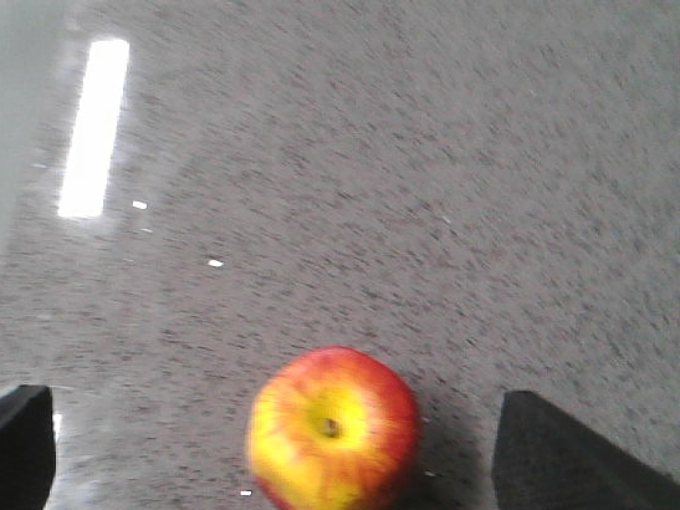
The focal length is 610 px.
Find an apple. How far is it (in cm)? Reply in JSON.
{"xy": [333, 435], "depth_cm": 22.9}
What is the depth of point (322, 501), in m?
0.22
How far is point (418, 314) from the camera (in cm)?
32.2
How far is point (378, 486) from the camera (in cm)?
22.3
